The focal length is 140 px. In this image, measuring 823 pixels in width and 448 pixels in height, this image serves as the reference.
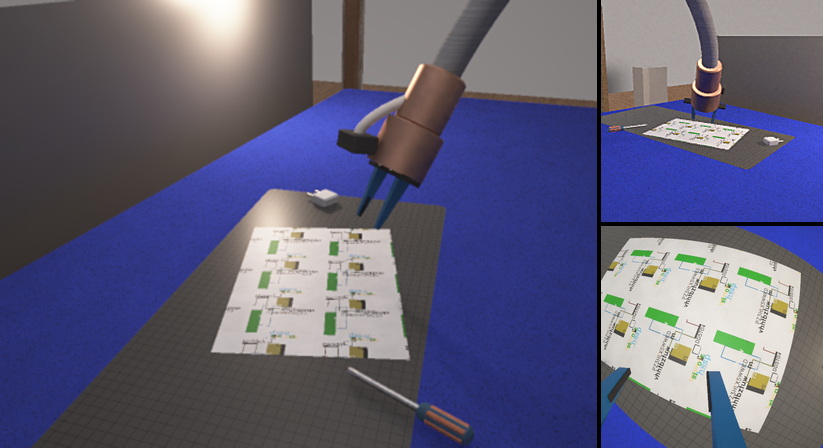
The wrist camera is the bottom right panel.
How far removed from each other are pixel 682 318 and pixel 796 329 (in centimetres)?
13.2

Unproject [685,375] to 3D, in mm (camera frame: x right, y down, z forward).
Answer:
(-27, 40, 144)

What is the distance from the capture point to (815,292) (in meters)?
0.16

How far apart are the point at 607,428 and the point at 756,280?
283 mm

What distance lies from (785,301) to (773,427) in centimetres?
14.6

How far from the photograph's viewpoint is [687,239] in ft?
0.59

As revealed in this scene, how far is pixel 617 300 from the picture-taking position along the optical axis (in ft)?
0.55

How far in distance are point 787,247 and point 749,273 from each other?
0.308ft

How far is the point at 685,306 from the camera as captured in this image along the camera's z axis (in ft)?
0.52

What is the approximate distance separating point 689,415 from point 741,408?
0.180ft

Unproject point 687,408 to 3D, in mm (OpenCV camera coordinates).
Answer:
(-25, 76, 137)

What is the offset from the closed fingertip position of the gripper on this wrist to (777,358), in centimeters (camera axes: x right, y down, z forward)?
(9.9, 0.0, 5.7)

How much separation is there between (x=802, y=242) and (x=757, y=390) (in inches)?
9.71

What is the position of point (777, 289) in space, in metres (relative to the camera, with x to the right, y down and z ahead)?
(0.081, -0.058, 0.158)

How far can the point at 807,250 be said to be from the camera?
6.74 inches

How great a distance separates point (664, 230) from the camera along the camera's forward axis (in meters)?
0.19

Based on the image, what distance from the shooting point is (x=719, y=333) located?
0.496ft

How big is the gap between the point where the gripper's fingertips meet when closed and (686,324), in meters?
0.08

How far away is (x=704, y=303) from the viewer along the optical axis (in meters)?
0.16

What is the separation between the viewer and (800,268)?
0.16 metres
